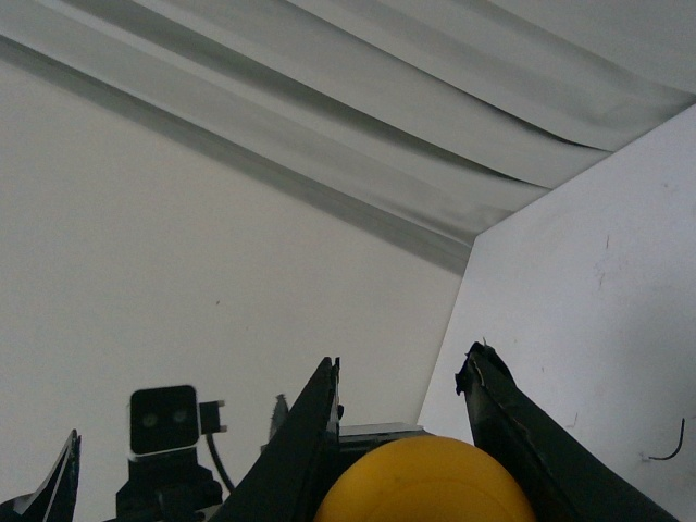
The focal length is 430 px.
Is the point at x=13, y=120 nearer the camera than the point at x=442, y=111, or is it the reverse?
point at x=442, y=111
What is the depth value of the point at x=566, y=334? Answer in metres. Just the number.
0.50
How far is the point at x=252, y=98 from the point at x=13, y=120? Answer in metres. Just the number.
0.46
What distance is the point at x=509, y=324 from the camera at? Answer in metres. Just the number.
0.63
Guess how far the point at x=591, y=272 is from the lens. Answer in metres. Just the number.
0.50
